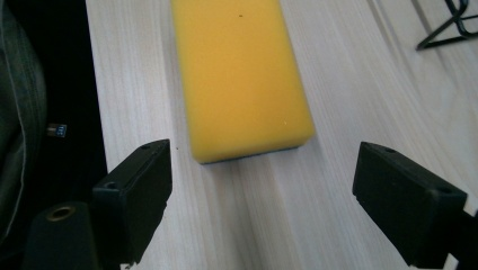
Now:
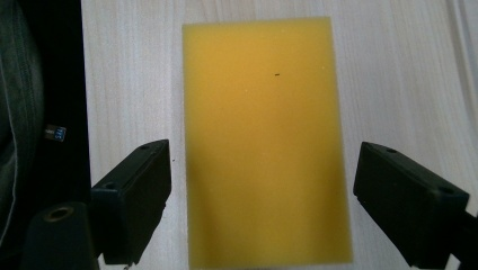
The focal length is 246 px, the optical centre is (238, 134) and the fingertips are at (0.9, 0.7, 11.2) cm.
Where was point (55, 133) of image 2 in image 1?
[57, 130]
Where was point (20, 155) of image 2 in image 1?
[28, 145]
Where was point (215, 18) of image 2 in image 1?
out of view
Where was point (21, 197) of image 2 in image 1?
[28, 184]
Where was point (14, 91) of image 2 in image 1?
[20, 91]
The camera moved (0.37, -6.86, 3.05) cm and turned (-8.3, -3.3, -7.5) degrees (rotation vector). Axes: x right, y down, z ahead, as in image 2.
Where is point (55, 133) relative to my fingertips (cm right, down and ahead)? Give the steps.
Same point in image 1: (57, 130)
Lens distortion: small
Corrected for the turn = (57, 130) rotated by (8.3, 3.3, 7.5) degrees = (79, 73)
Shift in y = 73 − 133 = -60 px
Pixels from centre = 73 − 134 = -61 px
Depth = (focal length × move down − pixels from centre × move ahead) / shift = (246 × (-6.86) − (-61) × 3.05) / (-60) = (-1687.56 − (-186.05)) / (-60) = -1501.51 / (-60) = 25.0 cm
Right of the camera ≈ -18.8 cm
Down from the camera ≈ -0.1 cm
Offset = (right, down, depth) − fingertips = (-18.8, -0.1, 25.0) − (0.9, 0.7, 11.2) = (-19.7, -0.8, 13.8) cm
Is that point where the fingertips would close? no
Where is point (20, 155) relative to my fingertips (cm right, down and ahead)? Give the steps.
Same point in image 1: (28, 145)
Lens distortion: small
Corrected for the turn = (28, 145) rotated by (8.3, 3.3, 7.5) degrees = (52, 84)
Shift in y = 84 − 155 = -71 px
Pixels from centre = 84 − 134 = -50 px
Depth = (focal length × move down − pixels from centre × move ahead) / shift = (246 × (-6.86) − (-50) × 3.05) / (-71) = (-1687.56 − (-152.5)) / (-71) = -1535.06 / (-71) = 21.6 cm
Right of the camera ≈ -19.3 cm
Down from the camera ≈ 1.9 cm
Offset = (right, down, depth) − fingertips = (-19.3, 1.9, 21.6) − (0.9, 0.7, 11.2) = (-20.2, 1.2, 10.4) cm
Is that point where the fingertips would close? no
